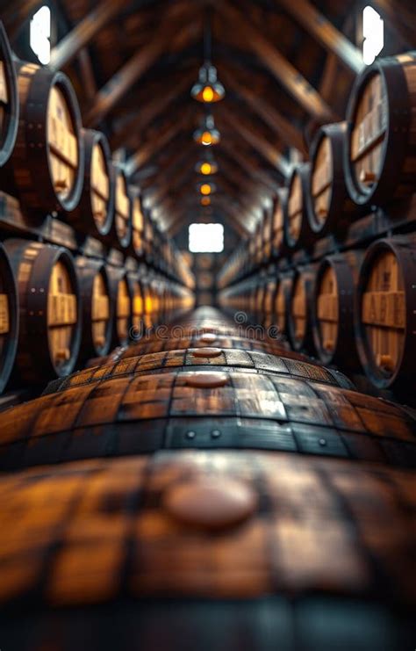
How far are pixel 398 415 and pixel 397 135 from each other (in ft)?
6.25

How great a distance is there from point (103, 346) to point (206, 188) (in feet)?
29.5

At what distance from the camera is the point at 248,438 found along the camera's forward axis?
161 cm

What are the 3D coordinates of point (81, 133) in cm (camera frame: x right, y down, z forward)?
(-116, -176, 450)

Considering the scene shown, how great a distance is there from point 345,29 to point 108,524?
926 centimetres

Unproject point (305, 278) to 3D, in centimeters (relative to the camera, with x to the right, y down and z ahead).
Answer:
(113, -54, 565)

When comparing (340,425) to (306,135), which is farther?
(306,135)

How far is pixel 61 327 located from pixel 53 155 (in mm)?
1374

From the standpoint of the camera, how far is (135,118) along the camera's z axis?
11891 millimetres

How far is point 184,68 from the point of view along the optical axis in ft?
40.2

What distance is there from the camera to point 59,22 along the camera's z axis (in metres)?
7.87

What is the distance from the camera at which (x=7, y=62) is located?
9.95 feet

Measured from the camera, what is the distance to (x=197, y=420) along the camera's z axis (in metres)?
1.70

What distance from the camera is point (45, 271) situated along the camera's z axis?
348cm

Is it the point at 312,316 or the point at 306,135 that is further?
the point at 306,135

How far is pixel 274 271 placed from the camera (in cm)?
919

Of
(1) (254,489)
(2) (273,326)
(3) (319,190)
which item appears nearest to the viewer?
(1) (254,489)

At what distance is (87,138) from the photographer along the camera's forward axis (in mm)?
4910

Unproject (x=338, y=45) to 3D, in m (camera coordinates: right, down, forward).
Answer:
(1.76, -3.77, 6.62)

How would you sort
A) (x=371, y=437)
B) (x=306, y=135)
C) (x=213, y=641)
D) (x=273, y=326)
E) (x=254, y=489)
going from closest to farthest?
(x=213, y=641)
(x=254, y=489)
(x=371, y=437)
(x=273, y=326)
(x=306, y=135)

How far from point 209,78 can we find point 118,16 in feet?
8.73

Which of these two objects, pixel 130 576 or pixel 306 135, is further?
pixel 306 135

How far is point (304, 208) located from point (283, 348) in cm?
230
